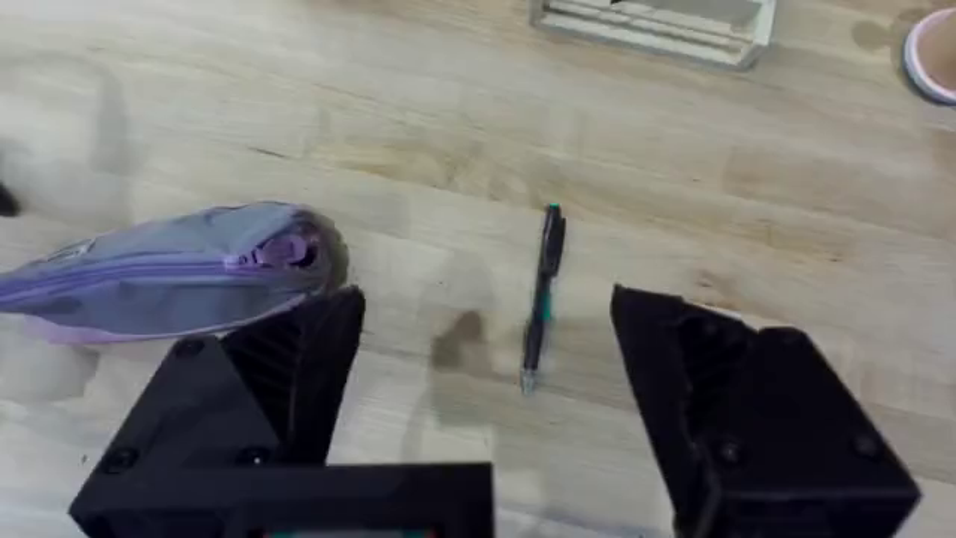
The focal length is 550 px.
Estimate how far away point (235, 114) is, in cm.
44.9
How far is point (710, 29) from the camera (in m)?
0.449
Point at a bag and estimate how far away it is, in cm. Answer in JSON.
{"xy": [165, 277], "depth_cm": 33.5}
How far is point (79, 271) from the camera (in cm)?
33.1
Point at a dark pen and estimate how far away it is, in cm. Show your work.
Pixel: (539, 299)
Opposite edges: (526, 392), (558, 205)
Apparent span = √((558 − 526)² + (392 − 205)²) = 190 px
True span ≈ 14.6 cm
Depth = focal length × true span / apparent span = 550 × 14.6 / 190 = 42.3 cm
